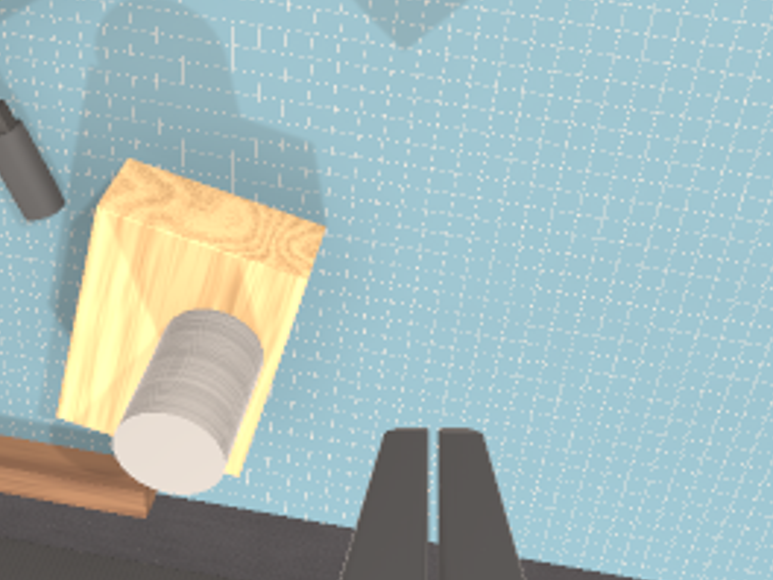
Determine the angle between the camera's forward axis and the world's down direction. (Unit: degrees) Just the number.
39

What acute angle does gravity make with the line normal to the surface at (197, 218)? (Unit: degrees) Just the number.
90

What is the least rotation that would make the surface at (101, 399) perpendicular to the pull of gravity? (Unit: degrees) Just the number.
0

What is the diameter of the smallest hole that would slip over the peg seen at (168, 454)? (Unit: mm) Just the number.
40

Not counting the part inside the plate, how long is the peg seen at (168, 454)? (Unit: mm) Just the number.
56

